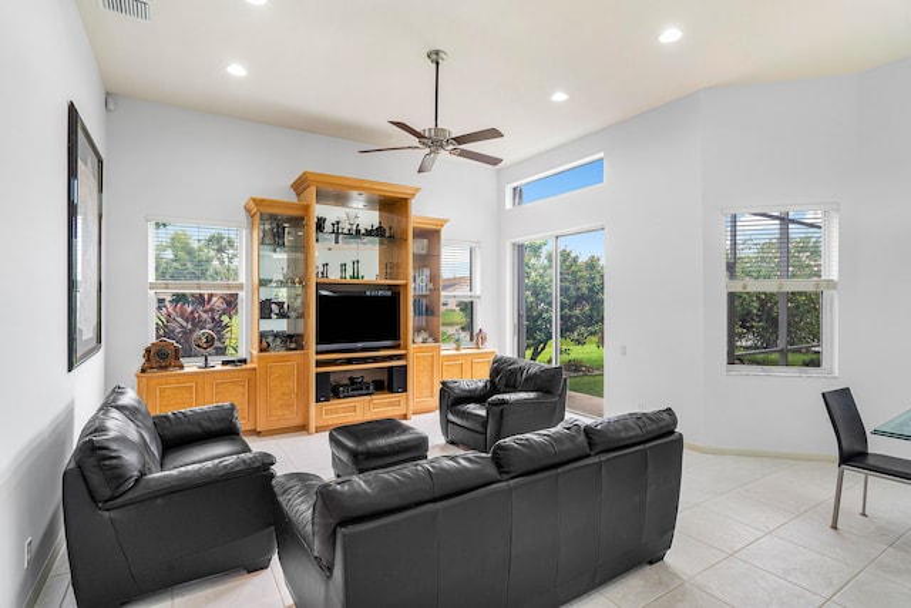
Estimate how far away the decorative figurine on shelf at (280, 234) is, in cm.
537.9
